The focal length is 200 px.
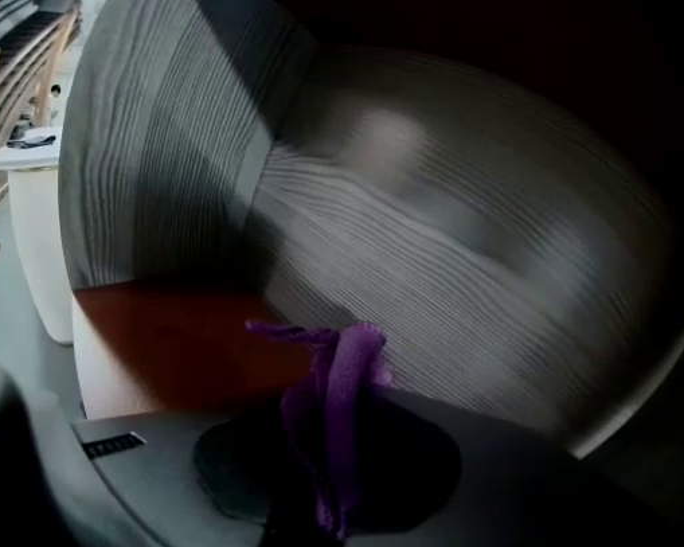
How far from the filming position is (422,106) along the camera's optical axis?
0.277 ft

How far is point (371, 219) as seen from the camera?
10.7 cm

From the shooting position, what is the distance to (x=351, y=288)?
0.389 feet

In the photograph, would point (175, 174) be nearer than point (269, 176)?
Yes

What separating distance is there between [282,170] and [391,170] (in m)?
0.078

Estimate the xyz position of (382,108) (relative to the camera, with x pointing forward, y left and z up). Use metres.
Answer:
(0.094, -0.023, 0.091)

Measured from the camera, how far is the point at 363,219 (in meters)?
0.110

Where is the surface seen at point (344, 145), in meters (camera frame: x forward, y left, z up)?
(0.108, -0.002, 0.075)

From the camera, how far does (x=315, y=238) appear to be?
0.126 metres

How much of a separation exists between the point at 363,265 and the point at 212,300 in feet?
0.364

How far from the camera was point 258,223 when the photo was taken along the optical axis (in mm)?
150

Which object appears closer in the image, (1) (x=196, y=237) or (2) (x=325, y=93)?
(2) (x=325, y=93)

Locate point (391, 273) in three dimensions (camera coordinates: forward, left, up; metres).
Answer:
(0.106, -0.026, 0.000)

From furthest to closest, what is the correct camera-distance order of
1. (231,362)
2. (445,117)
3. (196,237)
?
(196,237) → (231,362) → (445,117)

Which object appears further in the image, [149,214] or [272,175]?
[272,175]

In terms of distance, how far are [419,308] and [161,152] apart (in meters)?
0.165

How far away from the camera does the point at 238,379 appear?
95mm

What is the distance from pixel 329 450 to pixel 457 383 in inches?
2.90

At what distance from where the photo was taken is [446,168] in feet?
0.281

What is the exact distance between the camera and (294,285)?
0.140m

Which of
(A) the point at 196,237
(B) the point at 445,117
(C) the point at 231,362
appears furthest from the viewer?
(A) the point at 196,237

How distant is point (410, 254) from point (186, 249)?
0.152 meters

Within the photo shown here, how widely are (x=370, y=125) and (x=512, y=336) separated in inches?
5.16
